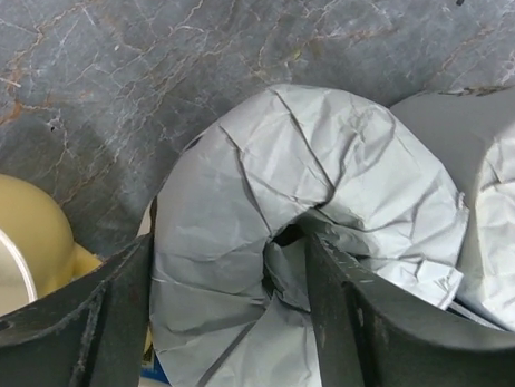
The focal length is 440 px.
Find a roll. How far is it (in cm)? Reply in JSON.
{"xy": [317, 155], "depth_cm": 12.9}
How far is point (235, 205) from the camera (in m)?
0.13
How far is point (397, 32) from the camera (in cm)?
24.7
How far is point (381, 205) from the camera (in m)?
0.13
